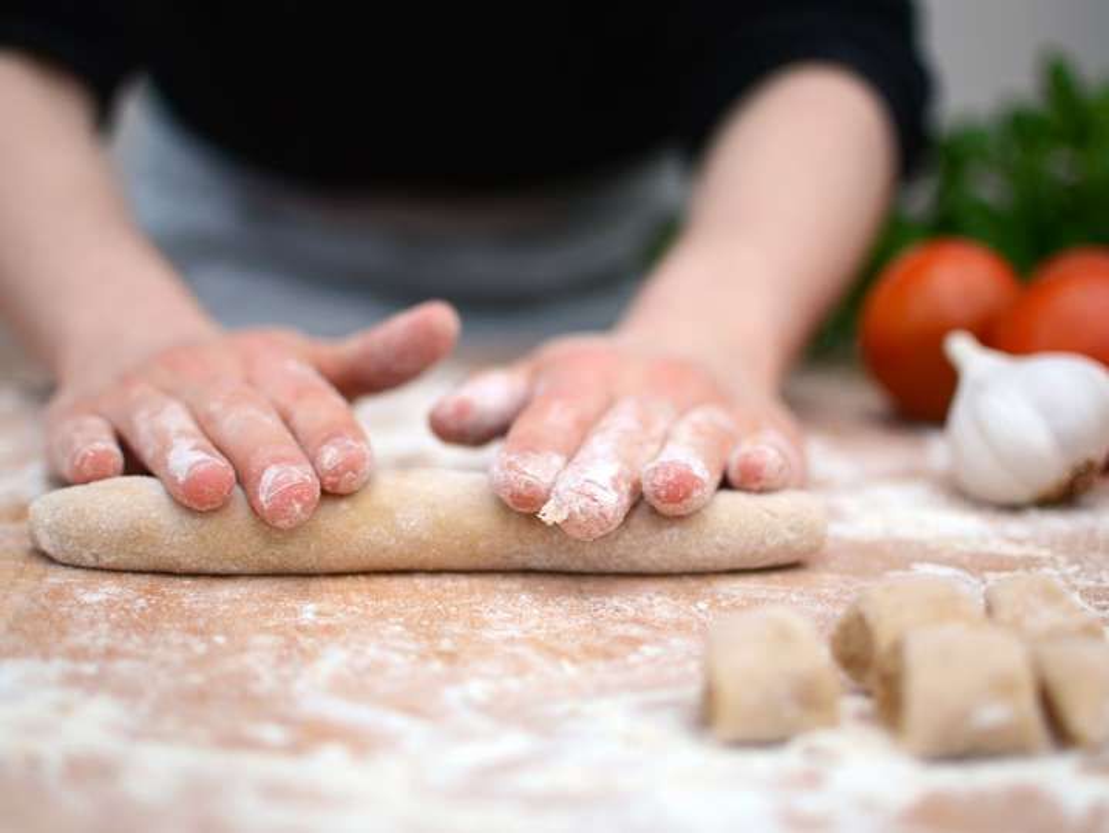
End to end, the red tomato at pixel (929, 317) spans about 0.075 metres.
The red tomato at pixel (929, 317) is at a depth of 0.781 metres.
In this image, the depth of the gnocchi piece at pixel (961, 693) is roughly 0.486 metres.
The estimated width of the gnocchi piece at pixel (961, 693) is 0.036 metres.
